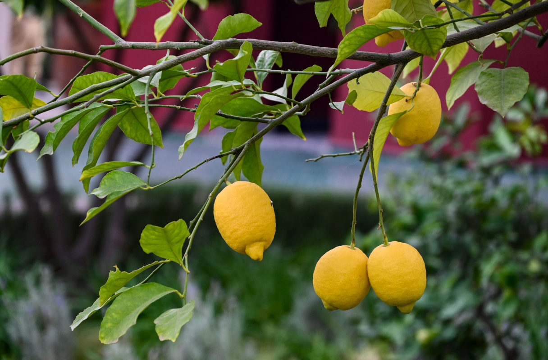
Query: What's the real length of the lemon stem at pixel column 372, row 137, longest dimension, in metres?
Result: I'd say 0.198m.
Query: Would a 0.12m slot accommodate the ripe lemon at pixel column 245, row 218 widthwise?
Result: Yes
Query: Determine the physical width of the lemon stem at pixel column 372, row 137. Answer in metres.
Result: Maybe 0.004m.
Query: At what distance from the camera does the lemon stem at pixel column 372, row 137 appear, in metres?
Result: Close to 0.811m.
